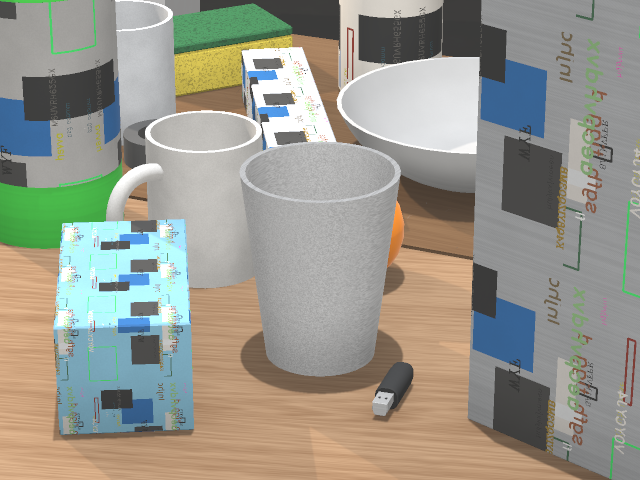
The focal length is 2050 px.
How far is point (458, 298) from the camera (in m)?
1.180
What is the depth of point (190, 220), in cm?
117.5
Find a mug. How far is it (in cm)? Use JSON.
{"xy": [198, 189], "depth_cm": 116.7}
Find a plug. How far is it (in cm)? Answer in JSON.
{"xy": [392, 388], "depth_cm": 105.5}
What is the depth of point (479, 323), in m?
1.024
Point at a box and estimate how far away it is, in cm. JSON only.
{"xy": [123, 328], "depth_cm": 101.3}
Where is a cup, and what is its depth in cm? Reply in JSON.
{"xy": [320, 250], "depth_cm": 105.2}
